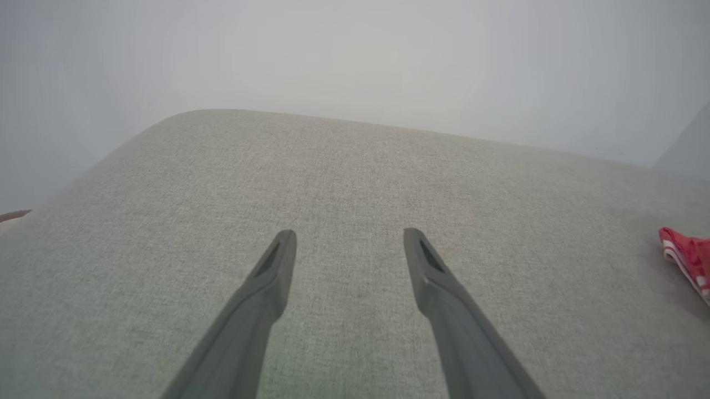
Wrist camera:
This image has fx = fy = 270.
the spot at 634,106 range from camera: 0.527 m
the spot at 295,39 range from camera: 0.494 m
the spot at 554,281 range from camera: 0.200 m
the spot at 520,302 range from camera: 0.185 m
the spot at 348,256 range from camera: 0.201 m
